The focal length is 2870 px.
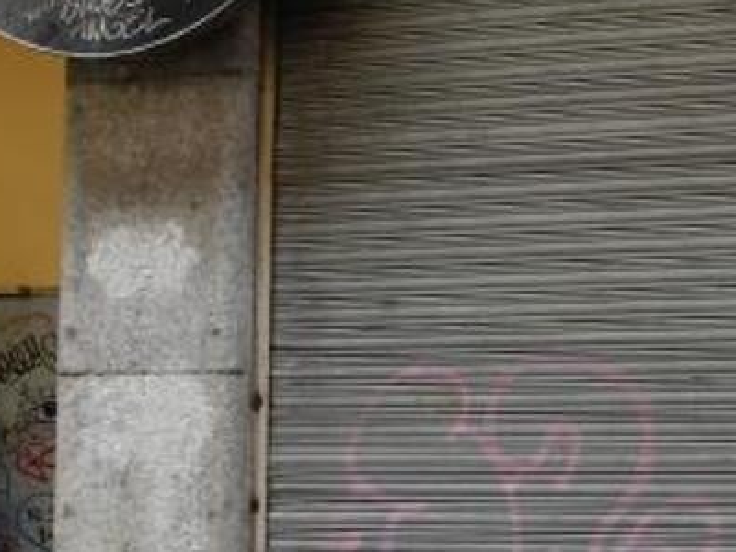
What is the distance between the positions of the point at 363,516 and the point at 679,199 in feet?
5.41

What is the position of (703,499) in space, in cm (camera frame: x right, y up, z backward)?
(114, -76, -968)

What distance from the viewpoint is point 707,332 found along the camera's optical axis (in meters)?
9.72

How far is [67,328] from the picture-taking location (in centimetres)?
1082

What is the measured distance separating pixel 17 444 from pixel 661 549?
3644mm

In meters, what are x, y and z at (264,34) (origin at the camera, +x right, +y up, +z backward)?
(-0.38, 0.89, -10.59)

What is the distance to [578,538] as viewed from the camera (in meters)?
9.91

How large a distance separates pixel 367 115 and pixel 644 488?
1735 millimetres

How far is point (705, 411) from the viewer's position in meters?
9.70

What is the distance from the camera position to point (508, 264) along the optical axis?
398 inches

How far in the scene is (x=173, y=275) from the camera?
417 inches

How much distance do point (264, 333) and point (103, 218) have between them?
30.4 inches

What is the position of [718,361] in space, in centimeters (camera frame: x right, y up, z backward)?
(119, -29, -969)

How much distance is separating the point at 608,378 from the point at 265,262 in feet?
4.69

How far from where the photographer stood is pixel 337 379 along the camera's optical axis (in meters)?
10.4

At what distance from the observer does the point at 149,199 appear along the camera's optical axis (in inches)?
421

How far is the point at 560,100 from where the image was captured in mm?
10039

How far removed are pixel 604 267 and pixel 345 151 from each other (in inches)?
44.5
